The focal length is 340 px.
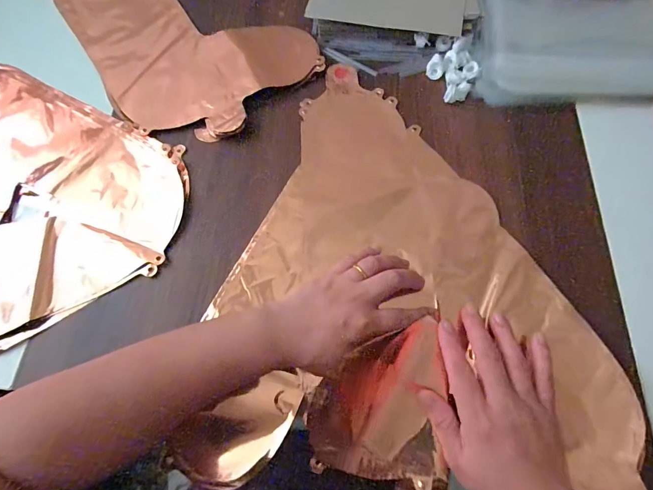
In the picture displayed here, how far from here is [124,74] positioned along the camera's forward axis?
43.0 cm

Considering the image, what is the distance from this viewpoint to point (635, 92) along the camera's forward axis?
0.384m

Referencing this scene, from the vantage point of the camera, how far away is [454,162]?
378 mm

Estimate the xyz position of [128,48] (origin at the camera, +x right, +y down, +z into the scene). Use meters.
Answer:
(-0.272, -0.272, 0.458)

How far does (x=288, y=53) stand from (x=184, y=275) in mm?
315

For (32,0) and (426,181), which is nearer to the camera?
(426,181)

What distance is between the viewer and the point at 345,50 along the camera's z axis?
0.429 m

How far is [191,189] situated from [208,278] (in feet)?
0.339

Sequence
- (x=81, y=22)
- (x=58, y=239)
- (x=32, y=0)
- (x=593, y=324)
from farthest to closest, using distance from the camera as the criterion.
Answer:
(x=32, y=0)
(x=81, y=22)
(x=58, y=239)
(x=593, y=324)

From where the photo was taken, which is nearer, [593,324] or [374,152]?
[593,324]

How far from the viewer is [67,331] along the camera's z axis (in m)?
0.332

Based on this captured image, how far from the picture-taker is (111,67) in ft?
1.439

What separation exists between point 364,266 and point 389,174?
4.89 inches

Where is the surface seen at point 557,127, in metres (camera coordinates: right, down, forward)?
(0.265, -0.135, 0.389)

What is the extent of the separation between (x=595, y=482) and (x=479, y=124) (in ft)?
1.140

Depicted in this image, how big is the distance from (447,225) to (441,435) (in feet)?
0.627

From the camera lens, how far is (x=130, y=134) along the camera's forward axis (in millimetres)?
399

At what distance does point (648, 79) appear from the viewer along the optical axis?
1.243ft

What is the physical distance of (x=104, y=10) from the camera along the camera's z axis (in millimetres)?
496

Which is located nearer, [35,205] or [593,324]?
[593,324]

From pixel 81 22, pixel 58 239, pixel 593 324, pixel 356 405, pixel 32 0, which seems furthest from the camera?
pixel 32 0

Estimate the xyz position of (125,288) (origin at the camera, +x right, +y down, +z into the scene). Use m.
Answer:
(-0.199, 0.042, 0.343)

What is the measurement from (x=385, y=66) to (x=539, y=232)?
264mm
